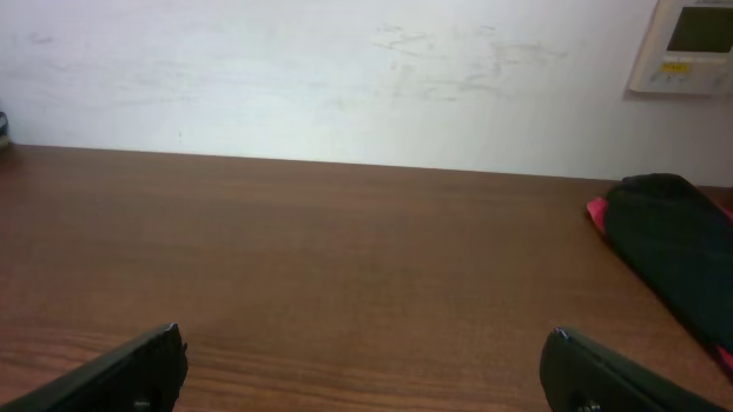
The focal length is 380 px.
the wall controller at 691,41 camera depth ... 50.9 centimeters.
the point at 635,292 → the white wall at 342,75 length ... 45.1 centimeters.
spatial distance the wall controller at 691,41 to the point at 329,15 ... 48.7 centimeters.
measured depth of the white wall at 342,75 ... 56.3 centimeters.
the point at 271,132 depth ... 61.4 centimeters.
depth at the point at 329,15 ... 52.5 centimeters.
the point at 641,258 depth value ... 40.6 centimeters.
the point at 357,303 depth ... 35.0 centimeters.
